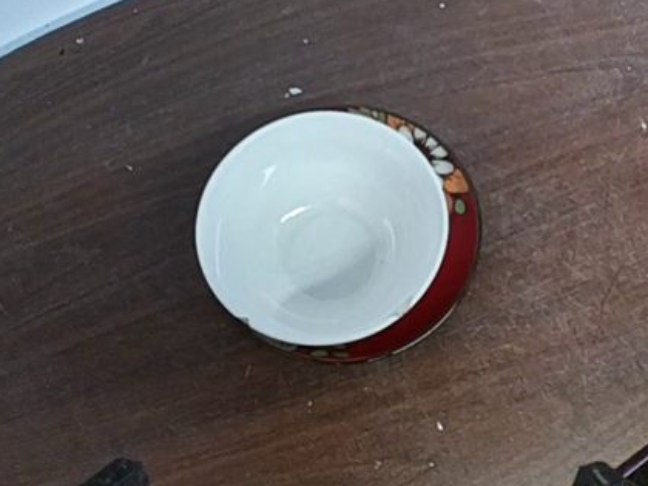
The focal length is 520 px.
measured depth of the red saucer at x=449, y=287 (cm): 26.7
width across the bowl at x=321, y=215 (cm): 11.7
